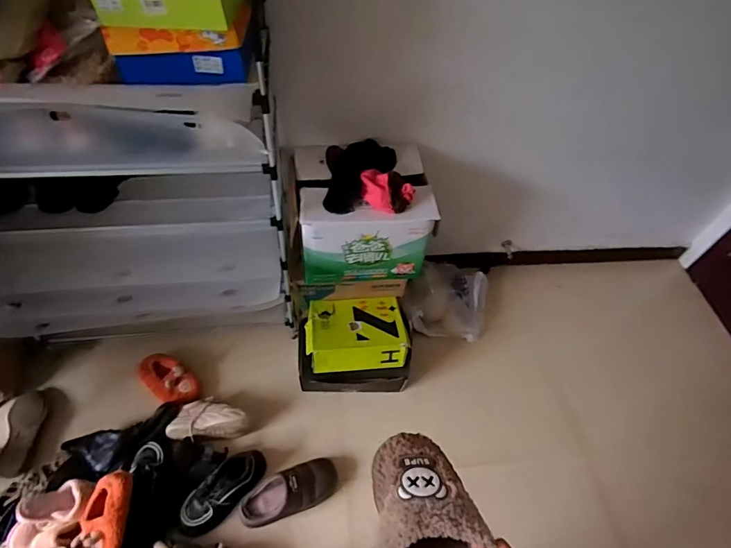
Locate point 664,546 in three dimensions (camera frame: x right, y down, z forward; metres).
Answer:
(1.024, 0.933, 1.492)

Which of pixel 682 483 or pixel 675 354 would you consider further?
pixel 675 354

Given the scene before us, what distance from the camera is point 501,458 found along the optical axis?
167.2 cm

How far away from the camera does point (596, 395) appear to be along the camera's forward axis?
1810mm

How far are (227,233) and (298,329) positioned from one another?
20.80 inches

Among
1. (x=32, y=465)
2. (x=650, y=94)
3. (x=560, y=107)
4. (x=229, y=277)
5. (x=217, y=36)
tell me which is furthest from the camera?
(x=560, y=107)

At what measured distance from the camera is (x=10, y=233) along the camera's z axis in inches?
41.27

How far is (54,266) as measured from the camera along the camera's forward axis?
1085 mm

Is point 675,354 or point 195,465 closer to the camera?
point 195,465

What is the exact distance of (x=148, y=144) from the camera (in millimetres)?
975

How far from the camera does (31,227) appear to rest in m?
1.065

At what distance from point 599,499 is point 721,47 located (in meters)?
1.497

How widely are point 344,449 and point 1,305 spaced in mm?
1070

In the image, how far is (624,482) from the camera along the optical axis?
1619mm

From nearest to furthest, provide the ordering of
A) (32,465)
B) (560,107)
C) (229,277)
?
1. (229,277)
2. (32,465)
3. (560,107)

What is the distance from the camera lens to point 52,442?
134.5 cm

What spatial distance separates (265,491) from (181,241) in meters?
0.753

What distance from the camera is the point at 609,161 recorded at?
6.075 feet

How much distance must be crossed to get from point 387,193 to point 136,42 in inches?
24.23

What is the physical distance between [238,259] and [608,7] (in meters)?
1.532

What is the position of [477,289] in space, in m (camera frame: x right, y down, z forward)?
(0.448, 0.062, 1.740)

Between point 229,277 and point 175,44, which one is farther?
point 229,277

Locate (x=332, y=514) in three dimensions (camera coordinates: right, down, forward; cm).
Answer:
(-9.8, 71.4, 129.3)
